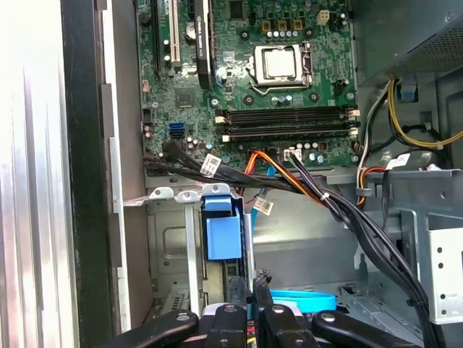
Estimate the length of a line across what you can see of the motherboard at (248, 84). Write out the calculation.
Real size ≈ 24.6 cm
Endpoints: (140, 84), (354, 84)
Apparent size = 354 − 140 = 214 px
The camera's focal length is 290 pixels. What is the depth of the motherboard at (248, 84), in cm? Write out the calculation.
Distance from the camera = focal length × real size / apparent size = 290 × 24.6 / 214 = 33.3 cm
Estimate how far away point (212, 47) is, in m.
0.257
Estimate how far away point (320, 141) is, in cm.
32.6
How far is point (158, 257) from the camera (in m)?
0.331
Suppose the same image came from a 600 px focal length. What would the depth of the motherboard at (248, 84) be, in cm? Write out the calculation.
Distance from the camera = focal length × real size / apparent size = 600 × 24.6 / 214 = 69.0 cm
